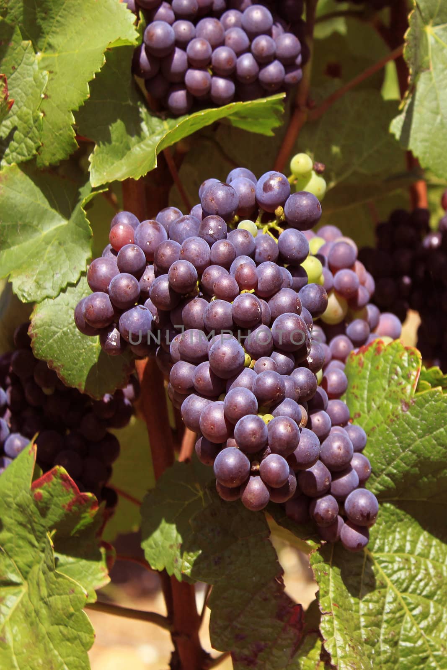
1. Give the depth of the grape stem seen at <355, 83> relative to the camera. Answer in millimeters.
471 mm
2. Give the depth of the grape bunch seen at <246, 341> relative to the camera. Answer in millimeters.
332 mm
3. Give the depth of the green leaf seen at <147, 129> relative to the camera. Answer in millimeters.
401 mm
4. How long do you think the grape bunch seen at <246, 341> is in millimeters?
130 mm
